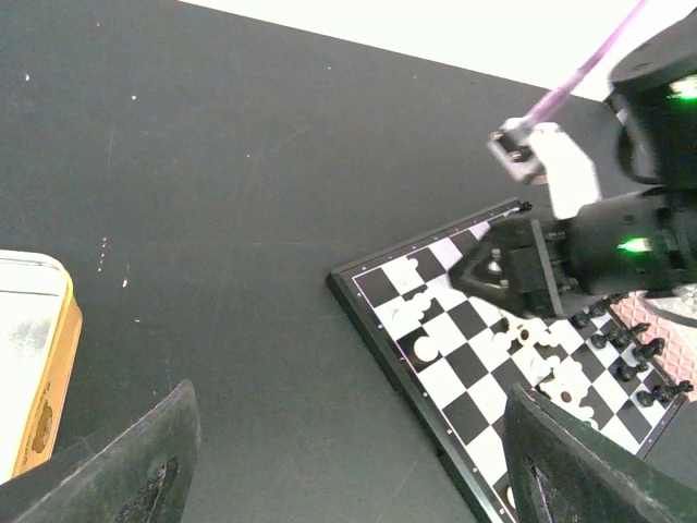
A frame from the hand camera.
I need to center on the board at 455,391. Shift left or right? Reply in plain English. Right for the board.
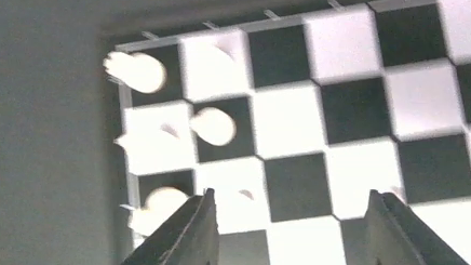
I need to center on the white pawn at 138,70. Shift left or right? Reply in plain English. Left for the white pawn at 138,70.
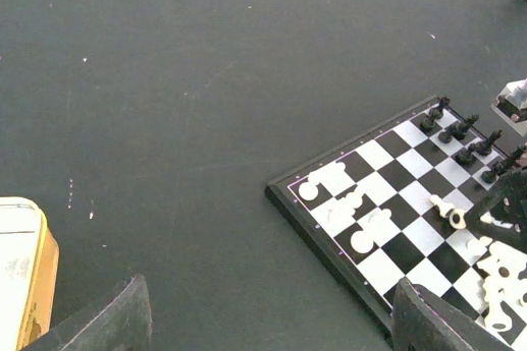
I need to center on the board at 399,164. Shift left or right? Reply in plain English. Right for the board.
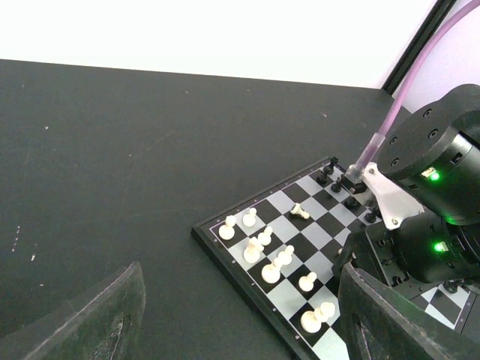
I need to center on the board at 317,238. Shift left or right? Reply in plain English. Right for the board.
